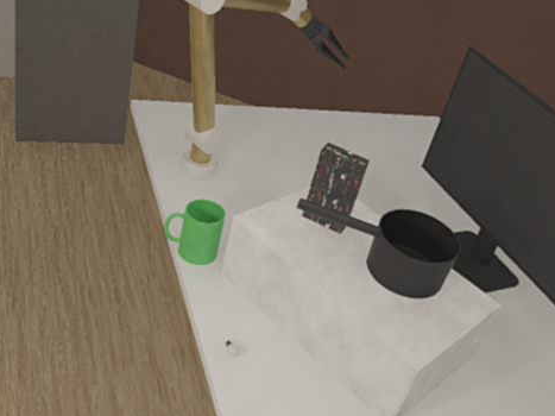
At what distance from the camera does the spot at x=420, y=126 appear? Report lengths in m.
About 2.30 m.
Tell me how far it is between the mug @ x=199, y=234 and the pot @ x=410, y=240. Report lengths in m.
I'd say 0.45 m.
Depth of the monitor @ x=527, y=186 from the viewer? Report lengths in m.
About 1.54 m.
